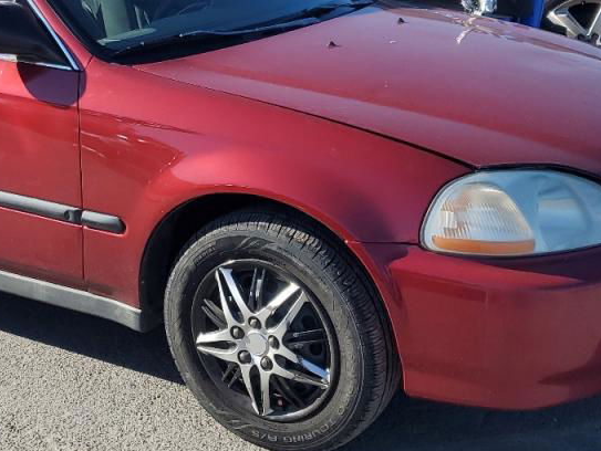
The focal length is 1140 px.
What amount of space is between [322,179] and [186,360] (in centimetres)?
75

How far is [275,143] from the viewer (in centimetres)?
303

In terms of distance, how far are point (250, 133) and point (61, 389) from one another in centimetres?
115

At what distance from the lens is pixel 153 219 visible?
3.23 metres

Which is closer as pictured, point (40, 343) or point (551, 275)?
point (551, 275)

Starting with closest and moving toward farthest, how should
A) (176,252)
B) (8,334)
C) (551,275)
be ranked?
(551,275) < (176,252) < (8,334)

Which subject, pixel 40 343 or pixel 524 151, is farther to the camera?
pixel 40 343

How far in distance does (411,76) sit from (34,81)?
1127 mm

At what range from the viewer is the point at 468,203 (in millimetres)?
2912

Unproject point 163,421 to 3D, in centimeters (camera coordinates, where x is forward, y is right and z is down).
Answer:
(346, -42, 59)

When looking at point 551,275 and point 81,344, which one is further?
point 81,344

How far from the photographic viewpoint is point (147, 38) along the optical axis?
139 inches

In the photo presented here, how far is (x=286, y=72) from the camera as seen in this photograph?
331cm

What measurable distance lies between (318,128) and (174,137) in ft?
1.39

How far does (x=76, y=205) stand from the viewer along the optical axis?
3.38m

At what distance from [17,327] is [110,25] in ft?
4.01

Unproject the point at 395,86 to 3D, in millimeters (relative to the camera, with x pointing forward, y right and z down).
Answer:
(3257, 269, -396)

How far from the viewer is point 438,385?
3.00 metres

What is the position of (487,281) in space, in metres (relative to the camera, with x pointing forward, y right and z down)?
(2.85, 0.45, 0.13)

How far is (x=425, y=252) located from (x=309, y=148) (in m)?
0.40

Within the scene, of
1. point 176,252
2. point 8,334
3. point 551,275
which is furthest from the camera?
point 8,334

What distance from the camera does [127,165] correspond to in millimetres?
3249

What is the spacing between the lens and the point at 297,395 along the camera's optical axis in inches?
126
